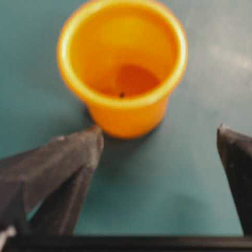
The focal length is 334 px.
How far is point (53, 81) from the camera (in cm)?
22.7
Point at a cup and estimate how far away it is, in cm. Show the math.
Position in the image: (131, 113)
Opposite edges: (60, 69), (185, 69)
Span in pixels = 185 - 60 = 125 px
Physical span ≈ 6.2 cm
Depth = focal length × physical span / span in pixels = 334 × 6.2 / 125 = 16.6 cm
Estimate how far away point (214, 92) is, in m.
0.228
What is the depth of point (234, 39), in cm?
24.3
